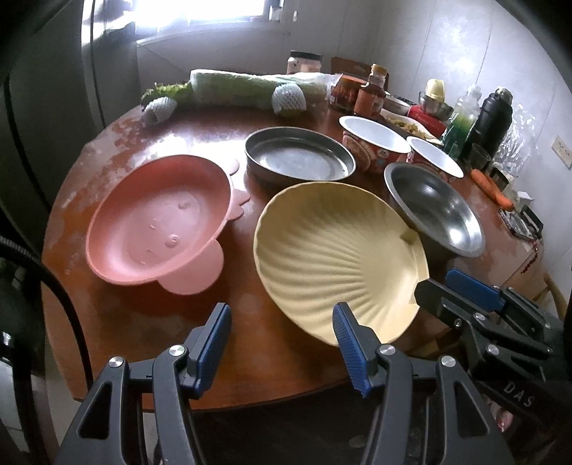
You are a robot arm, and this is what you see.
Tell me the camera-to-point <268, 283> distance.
About 0.136 meters.
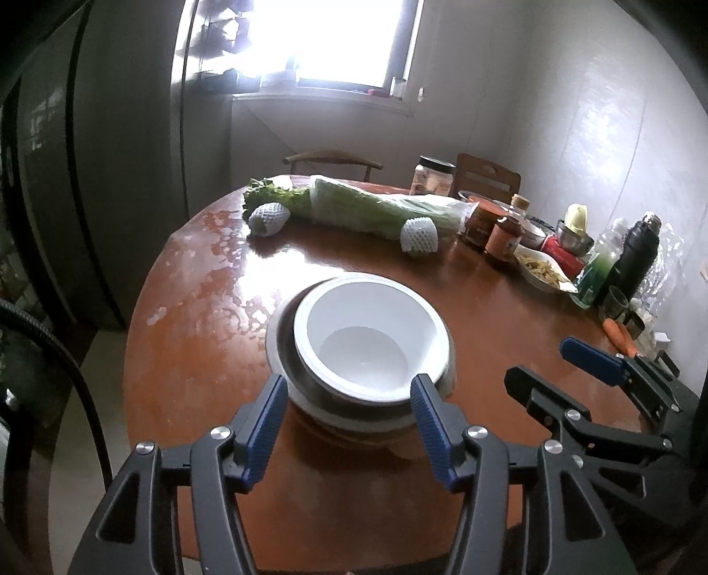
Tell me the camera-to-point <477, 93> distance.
About 1.015 meters.
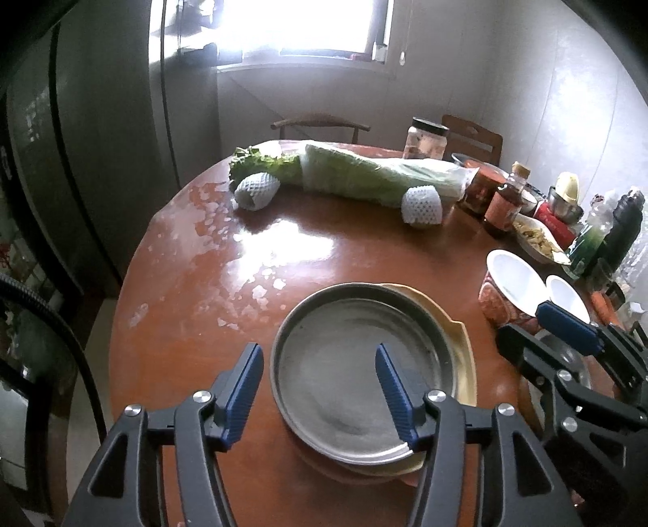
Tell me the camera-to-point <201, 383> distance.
About 0.183 meters.
